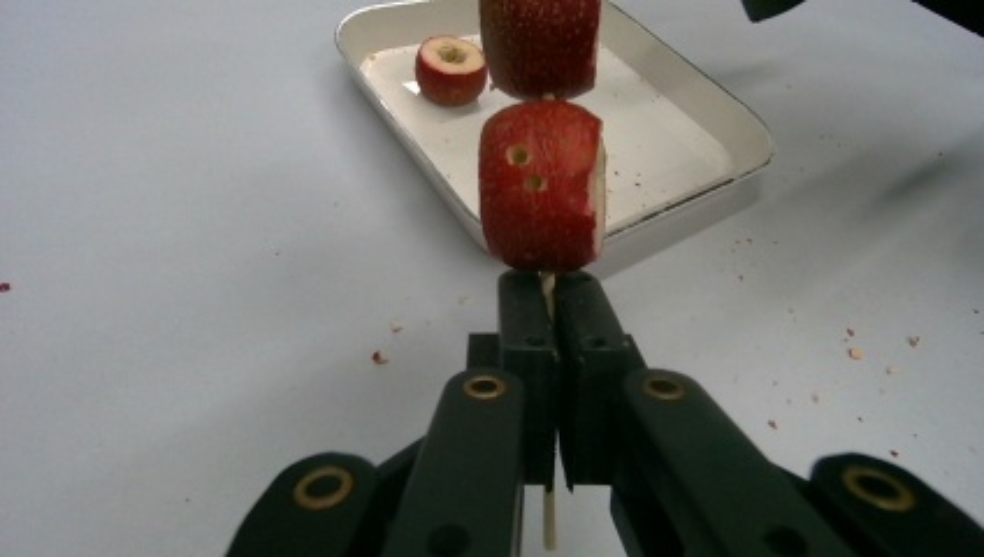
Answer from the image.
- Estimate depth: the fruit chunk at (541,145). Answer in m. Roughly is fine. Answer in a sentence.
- The distance between the lens and the fruit chunk at (541,145) is 0.08m.
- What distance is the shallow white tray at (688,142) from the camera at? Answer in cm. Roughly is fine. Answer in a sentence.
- The camera sees the shallow white tray at (688,142) at a depth of 23cm.
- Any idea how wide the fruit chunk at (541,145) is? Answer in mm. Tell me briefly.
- Width-wise, the fruit chunk at (541,145) comes in at 21mm.
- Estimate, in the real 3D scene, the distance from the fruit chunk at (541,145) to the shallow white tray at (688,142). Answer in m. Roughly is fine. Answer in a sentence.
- The distance of the fruit chunk at (541,145) from the shallow white tray at (688,142) is about 0.17m.
